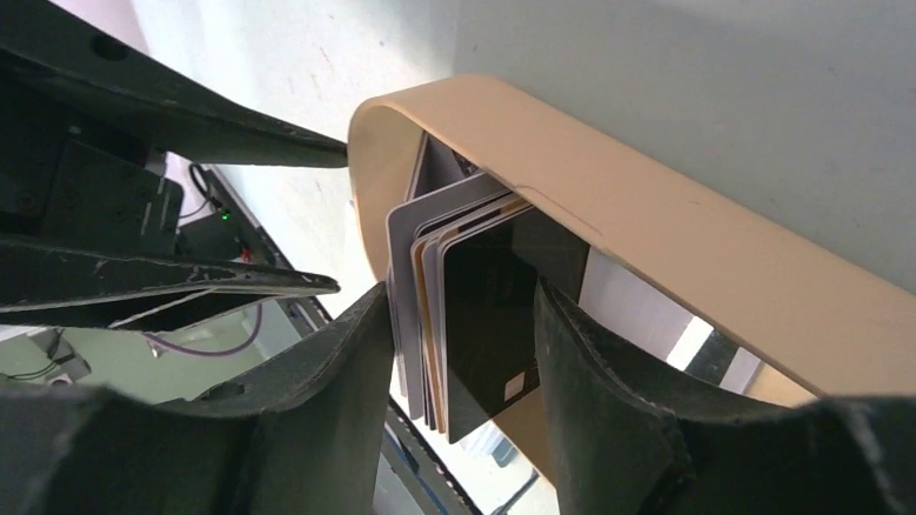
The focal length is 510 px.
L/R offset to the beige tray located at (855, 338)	Right: 67 millimetres
